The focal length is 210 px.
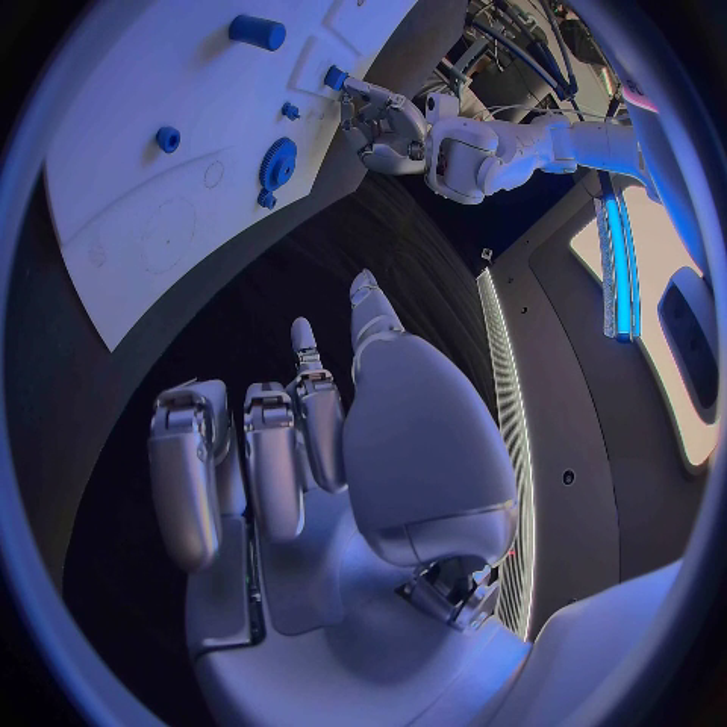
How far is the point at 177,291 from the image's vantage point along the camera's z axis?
19.2 cm

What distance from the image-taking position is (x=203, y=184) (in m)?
0.13

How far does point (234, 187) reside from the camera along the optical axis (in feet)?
0.56

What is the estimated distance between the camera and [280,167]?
0.20 meters

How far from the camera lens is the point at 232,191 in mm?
173

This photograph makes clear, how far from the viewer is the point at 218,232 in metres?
0.19

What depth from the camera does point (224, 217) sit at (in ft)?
0.61

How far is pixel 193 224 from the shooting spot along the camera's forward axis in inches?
5.87

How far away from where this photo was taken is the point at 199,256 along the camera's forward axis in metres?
0.18
